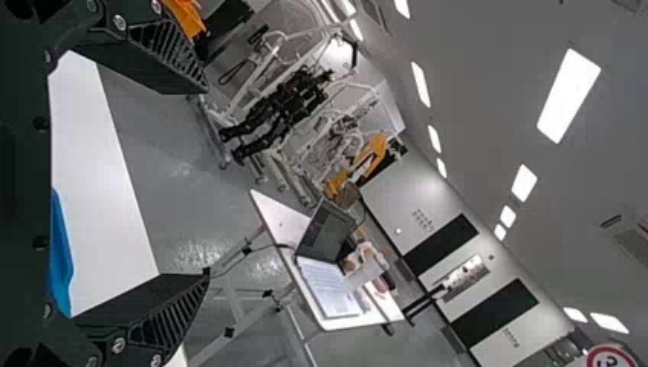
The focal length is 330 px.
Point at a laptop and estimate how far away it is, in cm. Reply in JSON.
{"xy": [332, 225], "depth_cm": 133.3}
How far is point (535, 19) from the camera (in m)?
2.491
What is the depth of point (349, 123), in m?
4.433
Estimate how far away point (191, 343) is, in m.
1.484
